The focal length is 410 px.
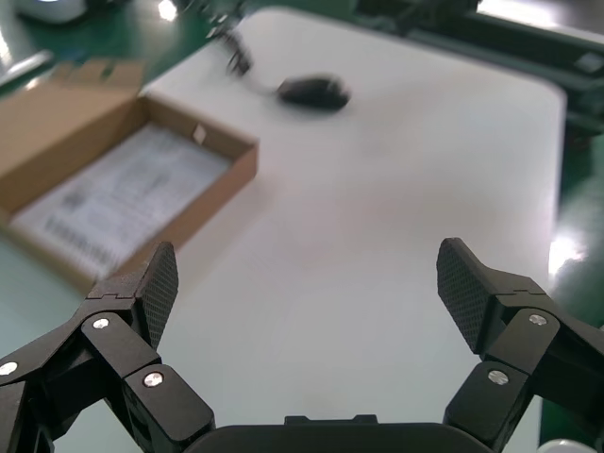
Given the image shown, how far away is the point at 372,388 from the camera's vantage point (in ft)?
1.084

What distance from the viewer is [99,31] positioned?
2.085m

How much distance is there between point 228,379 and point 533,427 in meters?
0.236

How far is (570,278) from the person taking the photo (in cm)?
133.7

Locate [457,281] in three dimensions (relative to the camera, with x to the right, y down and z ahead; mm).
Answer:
(53, 19, 143)

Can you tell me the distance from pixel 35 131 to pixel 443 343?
0.481 metres

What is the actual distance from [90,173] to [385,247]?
0.345m

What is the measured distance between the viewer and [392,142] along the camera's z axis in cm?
55.6

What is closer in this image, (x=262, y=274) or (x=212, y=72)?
(x=262, y=274)

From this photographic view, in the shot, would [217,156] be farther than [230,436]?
Yes

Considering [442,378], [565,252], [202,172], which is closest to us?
[442,378]

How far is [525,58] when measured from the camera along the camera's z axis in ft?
5.304

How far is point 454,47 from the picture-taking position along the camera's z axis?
173.3cm

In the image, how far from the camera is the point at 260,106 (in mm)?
590

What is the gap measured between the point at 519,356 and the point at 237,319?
0.963ft

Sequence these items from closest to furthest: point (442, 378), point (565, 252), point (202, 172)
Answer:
point (442, 378) → point (202, 172) → point (565, 252)

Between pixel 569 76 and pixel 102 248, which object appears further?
pixel 569 76

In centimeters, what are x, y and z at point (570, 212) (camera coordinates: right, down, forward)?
(97.5, -5.0, 154.0)

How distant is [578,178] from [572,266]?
0.485 m

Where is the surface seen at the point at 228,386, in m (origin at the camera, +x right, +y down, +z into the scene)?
(-0.059, 0.127, 0.321)

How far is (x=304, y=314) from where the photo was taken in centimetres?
37.0

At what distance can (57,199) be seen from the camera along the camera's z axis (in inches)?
17.11

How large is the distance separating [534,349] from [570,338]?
1.9 cm
